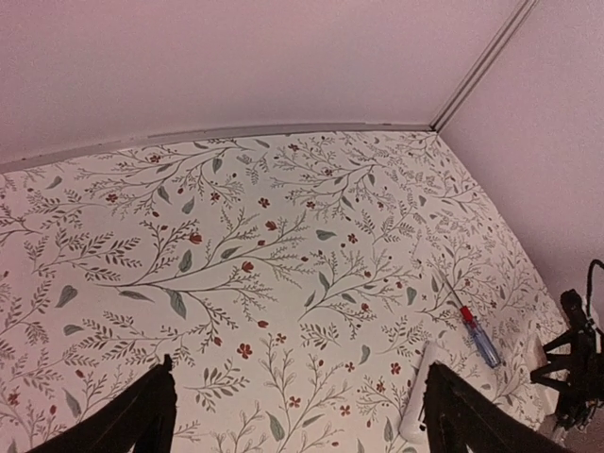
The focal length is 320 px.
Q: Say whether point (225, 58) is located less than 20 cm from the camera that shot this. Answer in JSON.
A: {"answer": false}
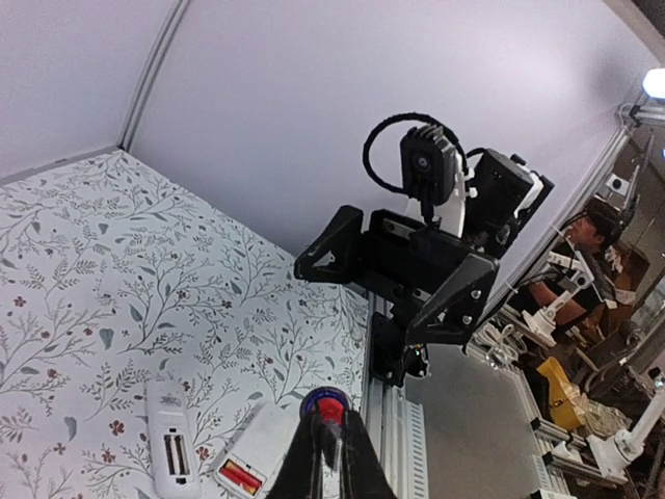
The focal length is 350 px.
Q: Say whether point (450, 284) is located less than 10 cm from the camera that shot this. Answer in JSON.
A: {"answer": false}
